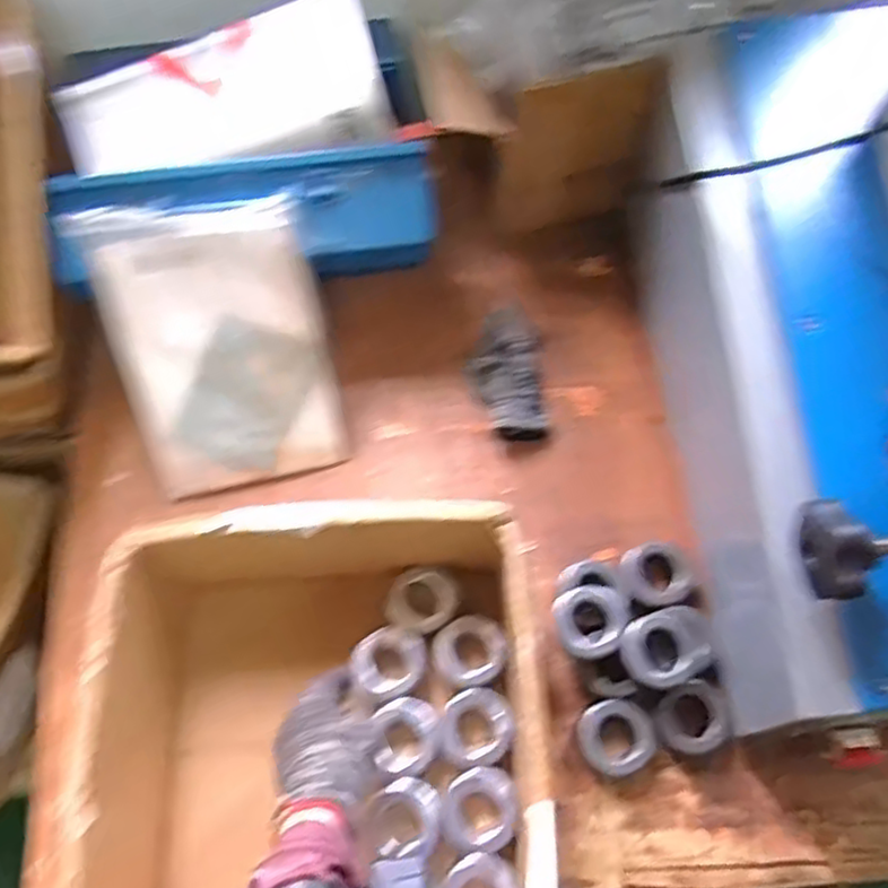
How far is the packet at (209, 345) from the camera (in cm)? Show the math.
Opposite edges: (181, 209), (249, 484)
True size ≈ 26.8 cm
Apparent size = √((249 − 181)² + (484 − 209)²) = 283 px
Focal length ≈ 760 px
Depth = focal length × true size / apparent size = 760 × 26.8 / 283 = 72.0 cm
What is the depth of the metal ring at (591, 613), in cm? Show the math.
Opposite edges: (552, 615), (631, 615)
True size ≈ 6.9 cm
Apparent size = 631 − 552 = 79 px
Depth = focal length × true size / apparent size = 760 × 6.9 / 79 = 66.4 cm
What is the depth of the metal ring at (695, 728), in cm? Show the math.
Opposite edges: (692, 680), (692, 757)
True size ≈ 6.7 cm
Apparent size = 757 − 680 = 77 px
Depth = focal length × true size / apparent size = 760 × 6.7 / 77 = 66.1 cm
